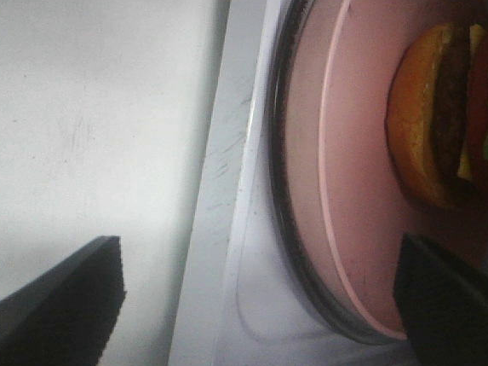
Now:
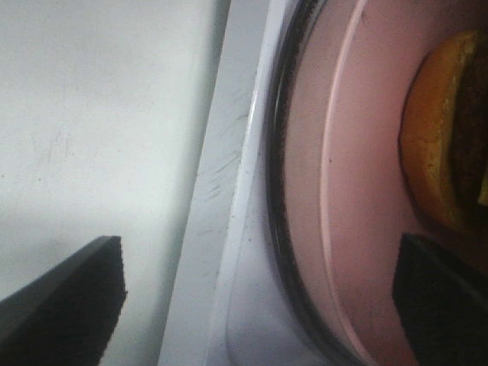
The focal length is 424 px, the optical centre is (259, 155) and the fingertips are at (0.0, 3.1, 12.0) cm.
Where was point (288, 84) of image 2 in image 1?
[286, 71]
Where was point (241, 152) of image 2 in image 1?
[246, 132]
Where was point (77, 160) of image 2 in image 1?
[97, 144]
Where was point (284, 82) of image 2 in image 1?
[283, 68]
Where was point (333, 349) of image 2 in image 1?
[333, 313]
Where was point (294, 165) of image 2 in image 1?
[294, 141]
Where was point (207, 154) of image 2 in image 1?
[214, 137]
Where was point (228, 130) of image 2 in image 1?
[233, 114]
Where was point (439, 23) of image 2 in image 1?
[418, 16]
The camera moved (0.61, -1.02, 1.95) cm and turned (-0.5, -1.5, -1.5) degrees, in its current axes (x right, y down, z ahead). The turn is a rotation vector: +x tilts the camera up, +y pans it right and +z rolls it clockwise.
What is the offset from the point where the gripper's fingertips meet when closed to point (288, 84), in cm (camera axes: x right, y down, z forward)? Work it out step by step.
In image 1: (286, 71)
Lens distortion: small
With the camera's turn undone = (286, 71) rotated by (0.5, 1.5, 1.5) degrees = (299, 68)
Shift in y = 68 - 84 = -16 px
Pixels from centre = 68 - 155 = -87 px
Depth = (focal length * move down - pixels from centre * move ahead) / shift = (424 * (-1.02) - (-87) * 1.95) / (-16) = (-432.48 - (-169.65)) / (-16) = -262.83 / (-16) = 16.4 cm
Right of the camera = (x - centre x) * depth / focal length = (288 - 259) * 16.4 / 424 = 1.1 cm
Down from the camera = (y - centre y) * depth / focal length = (84 - 155) * 16.4 / 424 = -2.7 cm
From the fingertips = (right, down, depth) - fingertips = (1.1, -2.7, 16.4) - (0.0, 3.1, 12.0) = (1.1, -5.8, 4.4) cm
Between the fingers? no
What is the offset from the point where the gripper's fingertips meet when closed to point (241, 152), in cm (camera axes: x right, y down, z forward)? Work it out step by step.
In image 1: (246, 132)
Lens distortion: small
With the camera's turn undone = (246, 132) rotated by (0.5, 1.5, 1.5) degrees = (258, 128)
Shift in y = 128 - 152 = -24 px
Pixels from centre = 128 - 155 = -27 px
Depth = (focal length * move down - pixels from centre * move ahead) / shift = (424 * (-1.02) - (-27) * 1.95) / (-24) = (-432.48 - (-52.65)) / (-24) = -379.83 / (-24) = 15.8 cm
Right of the camera = (x - centre x) * depth / focal length = (241 - 259) * 15.8 / 424 = -0.7 cm
Down from the camera = (y - centre y) * depth / focal length = (152 - 155) * 15.8 / 424 = -0.1 cm
From the fingertips = (right, down, depth) - fingertips = (-0.7, -0.1, 15.8) - (0.0, 3.1, 12.0) = (-0.7, -3.2, 3.8) cm
Between the fingers? no
